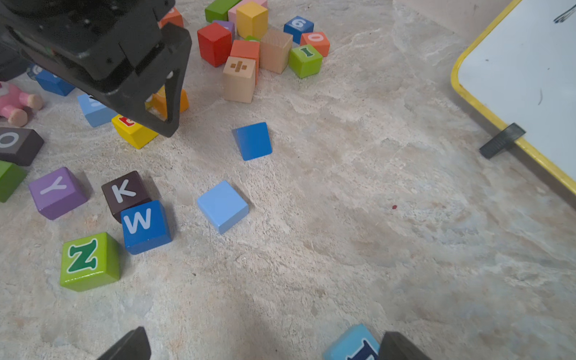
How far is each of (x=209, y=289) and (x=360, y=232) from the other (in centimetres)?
13.1

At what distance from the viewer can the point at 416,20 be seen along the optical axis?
0.432 meters

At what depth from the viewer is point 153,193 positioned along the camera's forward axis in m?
0.207

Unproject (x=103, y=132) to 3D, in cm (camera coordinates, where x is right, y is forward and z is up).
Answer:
(-19.3, 23.9, 4.6)

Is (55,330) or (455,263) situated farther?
(455,263)

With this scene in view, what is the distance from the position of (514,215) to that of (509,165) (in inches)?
2.30

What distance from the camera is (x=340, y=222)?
215 millimetres

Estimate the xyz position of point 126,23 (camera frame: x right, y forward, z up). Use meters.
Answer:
(-0.087, 0.130, 0.078)

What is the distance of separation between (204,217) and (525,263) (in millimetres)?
267

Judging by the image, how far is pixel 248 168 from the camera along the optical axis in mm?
236

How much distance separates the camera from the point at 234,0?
382 mm

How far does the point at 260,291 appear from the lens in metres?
0.173

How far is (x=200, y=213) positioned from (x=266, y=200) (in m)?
0.059

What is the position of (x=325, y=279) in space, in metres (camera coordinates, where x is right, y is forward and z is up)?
(0.028, 0.185, -0.072)

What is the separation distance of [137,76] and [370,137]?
22.4cm

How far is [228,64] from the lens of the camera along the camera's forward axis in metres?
0.270

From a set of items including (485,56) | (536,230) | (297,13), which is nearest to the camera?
(536,230)

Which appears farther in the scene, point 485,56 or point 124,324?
point 485,56

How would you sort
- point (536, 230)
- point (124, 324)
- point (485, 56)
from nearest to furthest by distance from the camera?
point (124, 324) < point (536, 230) < point (485, 56)

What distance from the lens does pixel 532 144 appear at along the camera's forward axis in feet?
0.829

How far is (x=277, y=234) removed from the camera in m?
0.201

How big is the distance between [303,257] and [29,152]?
0.269 metres

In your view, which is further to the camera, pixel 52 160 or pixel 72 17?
pixel 52 160
